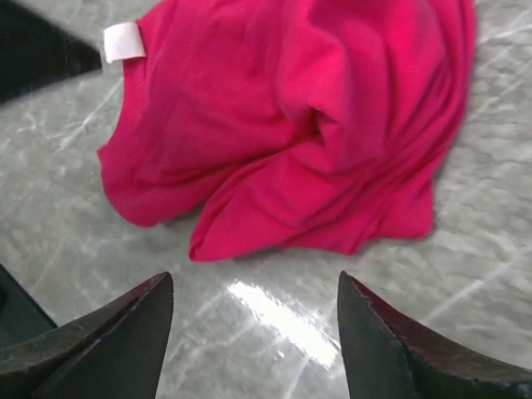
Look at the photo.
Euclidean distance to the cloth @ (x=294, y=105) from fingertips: 0.08 m
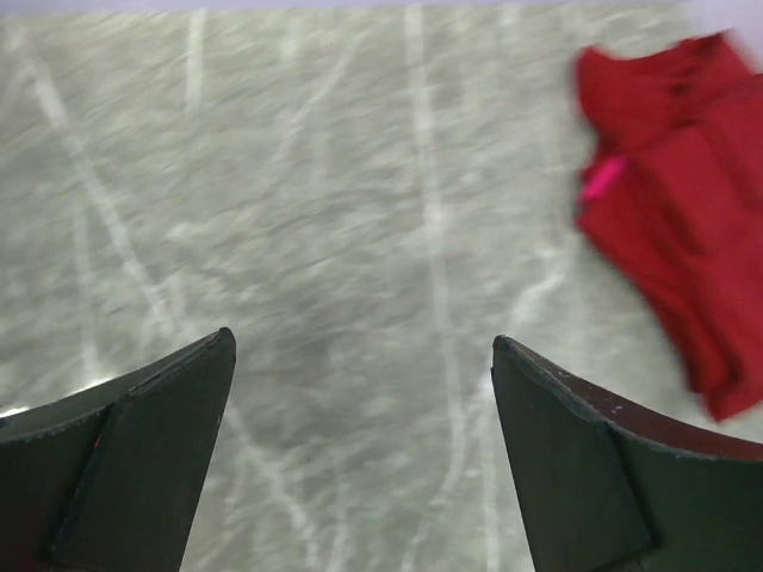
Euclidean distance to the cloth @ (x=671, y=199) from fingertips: 0.28 m
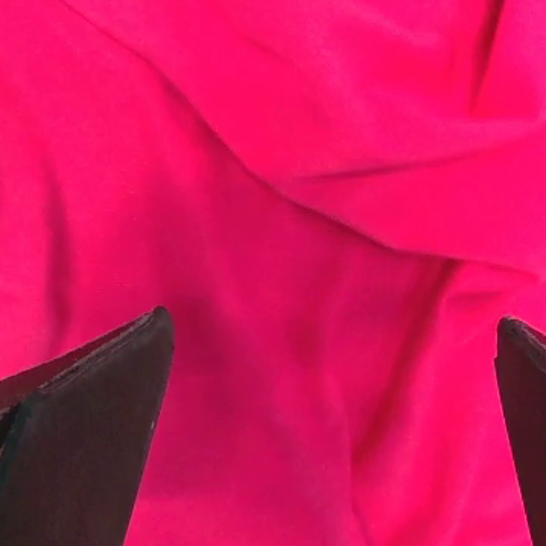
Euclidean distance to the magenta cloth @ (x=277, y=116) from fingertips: 0.07 m
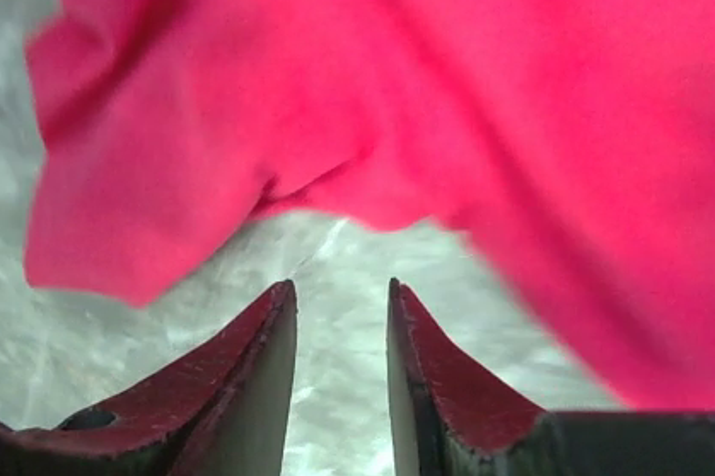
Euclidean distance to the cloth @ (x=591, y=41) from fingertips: 0.09 m
